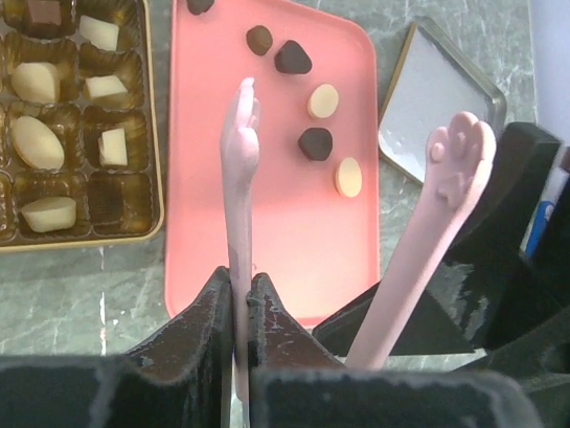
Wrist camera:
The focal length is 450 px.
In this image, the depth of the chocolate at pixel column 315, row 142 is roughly 42.7 cm.
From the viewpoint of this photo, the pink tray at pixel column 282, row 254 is 41.7 cm away.
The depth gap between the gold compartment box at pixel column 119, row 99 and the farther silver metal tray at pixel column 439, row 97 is 22.9 cm.
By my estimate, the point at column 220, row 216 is 38.7 cm from the camera.
